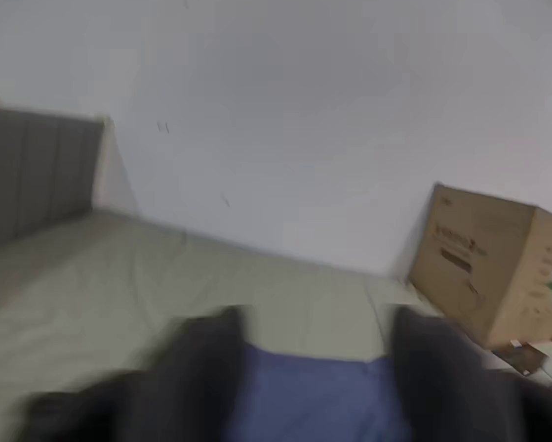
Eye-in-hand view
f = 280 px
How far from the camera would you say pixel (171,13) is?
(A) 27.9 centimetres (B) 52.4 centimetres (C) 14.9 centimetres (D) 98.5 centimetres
D

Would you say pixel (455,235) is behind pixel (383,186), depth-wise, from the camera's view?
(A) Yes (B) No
B

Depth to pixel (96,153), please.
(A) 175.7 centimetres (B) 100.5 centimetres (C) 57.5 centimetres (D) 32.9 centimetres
B

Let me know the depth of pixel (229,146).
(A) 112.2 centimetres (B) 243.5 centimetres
A

